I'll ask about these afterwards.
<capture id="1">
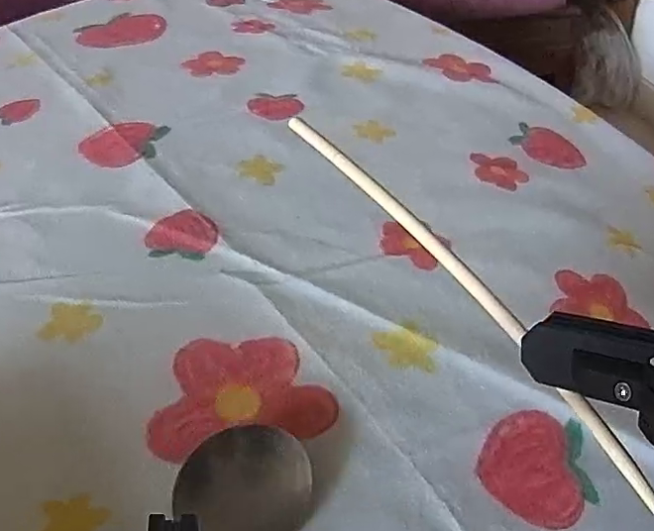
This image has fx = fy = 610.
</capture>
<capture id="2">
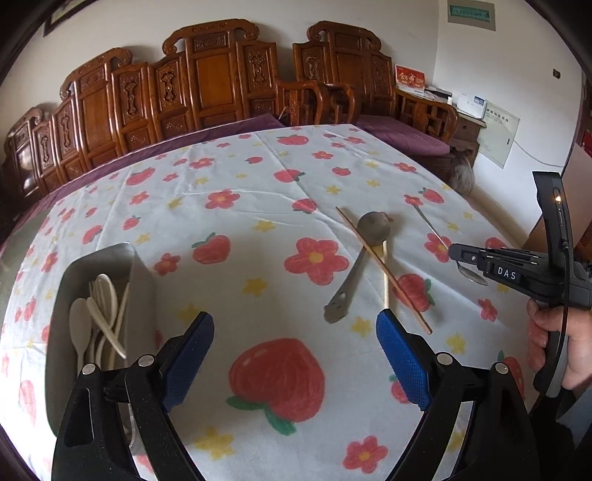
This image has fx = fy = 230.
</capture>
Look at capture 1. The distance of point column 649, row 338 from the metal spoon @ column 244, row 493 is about 5.5 inches.
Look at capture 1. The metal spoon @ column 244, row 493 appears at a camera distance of 7.6 inches.
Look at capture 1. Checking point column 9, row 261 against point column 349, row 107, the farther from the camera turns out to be point column 349, row 107.
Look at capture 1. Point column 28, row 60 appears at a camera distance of 17.3 inches.
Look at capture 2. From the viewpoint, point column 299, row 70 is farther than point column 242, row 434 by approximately 33.5 inches.
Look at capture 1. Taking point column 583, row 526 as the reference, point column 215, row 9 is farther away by 12.6 inches.
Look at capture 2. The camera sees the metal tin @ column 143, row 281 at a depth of 7.5 inches.
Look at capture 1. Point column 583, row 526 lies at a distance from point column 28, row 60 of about 19.2 inches.
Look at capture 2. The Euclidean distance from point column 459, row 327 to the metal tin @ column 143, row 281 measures 13.2 inches.
